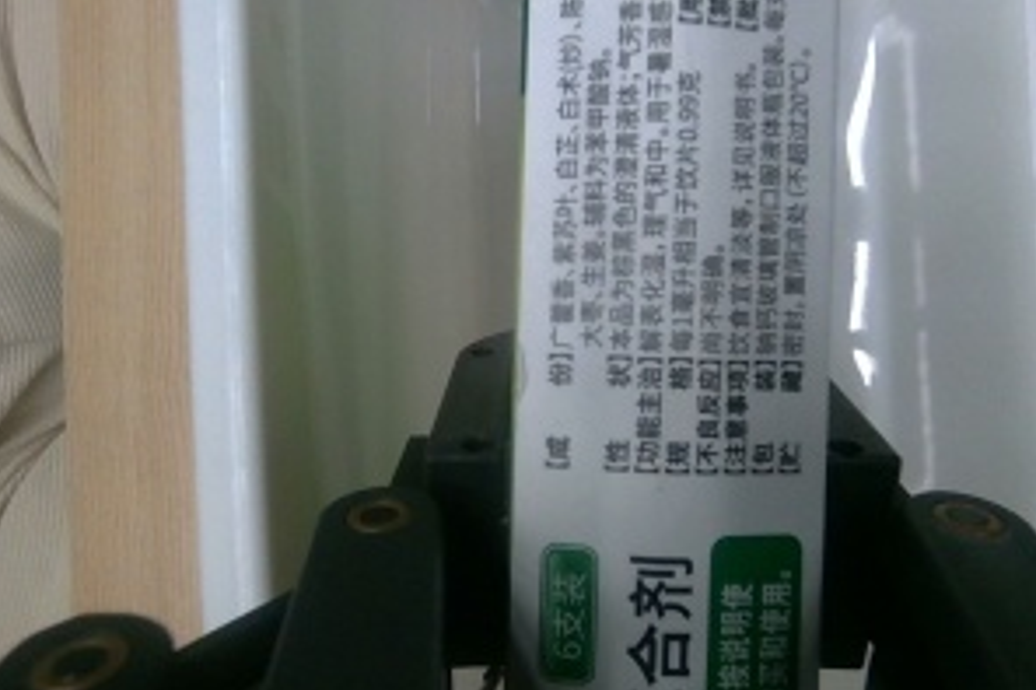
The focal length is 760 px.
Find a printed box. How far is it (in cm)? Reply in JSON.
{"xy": [677, 288], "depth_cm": 7.0}
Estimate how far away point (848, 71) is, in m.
0.204
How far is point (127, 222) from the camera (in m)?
0.213
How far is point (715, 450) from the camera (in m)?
0.071
